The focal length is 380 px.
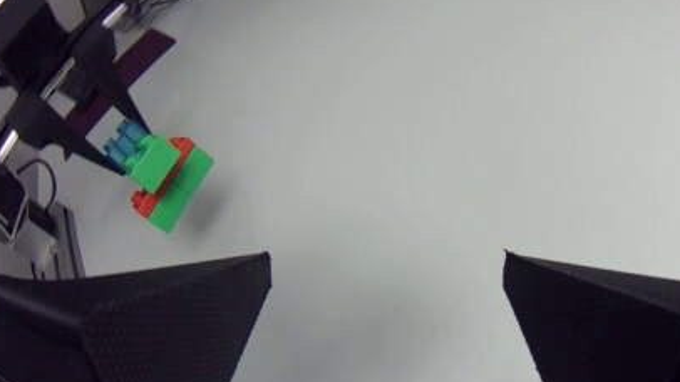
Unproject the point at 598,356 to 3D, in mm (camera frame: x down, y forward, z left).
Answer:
(35, 59, -50)

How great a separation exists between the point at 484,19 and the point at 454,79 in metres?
0.113

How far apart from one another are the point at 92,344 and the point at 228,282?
0.043 meters

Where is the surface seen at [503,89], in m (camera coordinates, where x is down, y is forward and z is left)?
(-0.097, 0.333, -0.155)

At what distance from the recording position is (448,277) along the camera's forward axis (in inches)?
10.38

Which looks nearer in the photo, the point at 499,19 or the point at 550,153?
the point at 550,153

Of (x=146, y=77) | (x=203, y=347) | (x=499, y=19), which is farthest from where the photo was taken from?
(x=146, y=77)

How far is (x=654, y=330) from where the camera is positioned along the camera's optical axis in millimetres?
43

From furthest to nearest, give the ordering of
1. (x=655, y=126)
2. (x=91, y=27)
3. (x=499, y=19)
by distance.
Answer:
(x=499, y=19), (x=655, y=126), (x=91, y=27)

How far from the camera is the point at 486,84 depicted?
343 mm

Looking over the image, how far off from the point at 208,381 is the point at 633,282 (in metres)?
0.093

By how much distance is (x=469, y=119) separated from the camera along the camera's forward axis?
32.8 cm

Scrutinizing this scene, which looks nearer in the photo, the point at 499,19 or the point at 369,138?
the point at 369,138

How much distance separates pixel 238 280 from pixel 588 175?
277 millimetres

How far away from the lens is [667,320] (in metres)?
0.040

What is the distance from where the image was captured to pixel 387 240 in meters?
0.298

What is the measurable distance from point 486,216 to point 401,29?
0.917 ft

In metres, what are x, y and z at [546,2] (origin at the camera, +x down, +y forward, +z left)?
(-0.232, 0.378, -0.250)

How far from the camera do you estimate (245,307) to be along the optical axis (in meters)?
0.094

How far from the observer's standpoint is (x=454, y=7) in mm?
430

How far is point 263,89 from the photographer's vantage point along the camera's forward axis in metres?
0.477

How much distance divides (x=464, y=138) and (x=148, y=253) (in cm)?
36.4

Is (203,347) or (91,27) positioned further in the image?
(91,27)
